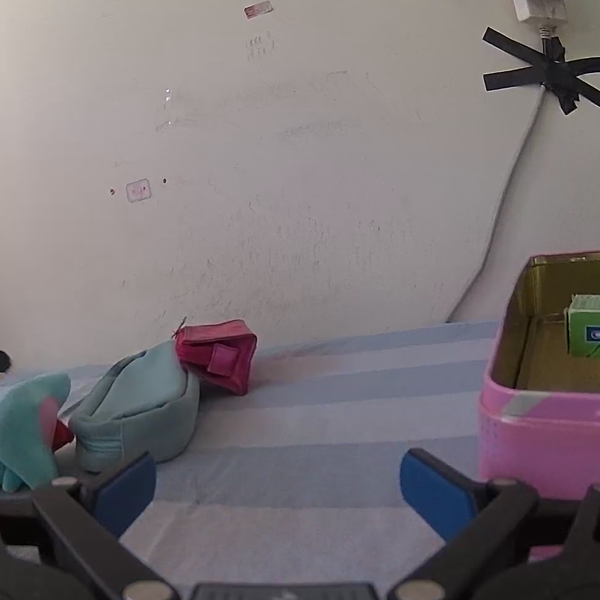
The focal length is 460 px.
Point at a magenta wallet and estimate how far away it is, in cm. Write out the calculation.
Location: (220, 357)
Edge pixels: (174, 344), (251, 360)
Size in pixels = sqrt((251 - 174)**2 + (360 - 344)**2) = 79 px
Actual size ~ 6.6 cm
Depth = focal length * actual size / size in pixels = 460 * 6.6 / 79 = 38.4 cm
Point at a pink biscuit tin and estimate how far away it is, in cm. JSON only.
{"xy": [581, 450], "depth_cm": 12.2}
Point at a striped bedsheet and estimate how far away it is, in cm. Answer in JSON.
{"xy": [334, 419], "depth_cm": 30.2}
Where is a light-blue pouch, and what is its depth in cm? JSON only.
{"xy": [140, 412], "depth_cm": 28.3}
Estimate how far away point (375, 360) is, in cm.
39.3
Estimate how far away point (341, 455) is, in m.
0.254
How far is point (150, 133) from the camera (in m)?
0.471
